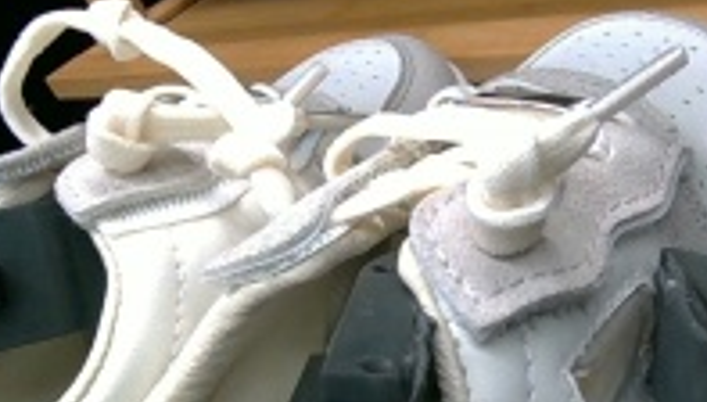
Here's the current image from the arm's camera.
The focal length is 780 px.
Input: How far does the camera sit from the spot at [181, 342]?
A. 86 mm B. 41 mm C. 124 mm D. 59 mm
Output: C. 124 mm
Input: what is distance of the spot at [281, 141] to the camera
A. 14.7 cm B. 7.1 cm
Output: A. 14.7 cm
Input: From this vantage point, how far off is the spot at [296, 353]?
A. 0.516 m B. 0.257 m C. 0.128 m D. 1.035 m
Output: C. 0.128 m
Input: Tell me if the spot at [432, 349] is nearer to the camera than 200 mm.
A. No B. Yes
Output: B. Yes
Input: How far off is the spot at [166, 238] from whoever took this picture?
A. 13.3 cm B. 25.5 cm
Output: A. 13.3 cm
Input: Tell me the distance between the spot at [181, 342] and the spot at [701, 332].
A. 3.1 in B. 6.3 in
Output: A. 3.1 in
